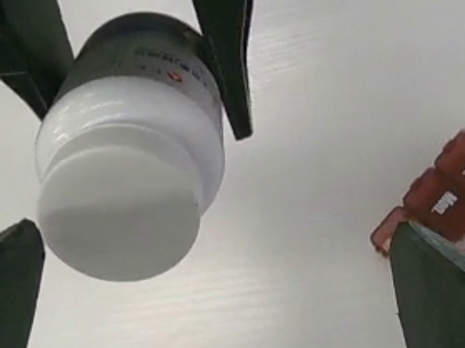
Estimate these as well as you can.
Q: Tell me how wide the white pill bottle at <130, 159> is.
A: 4.8 centimeters
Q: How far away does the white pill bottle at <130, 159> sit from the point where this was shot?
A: 14.8 centimeters
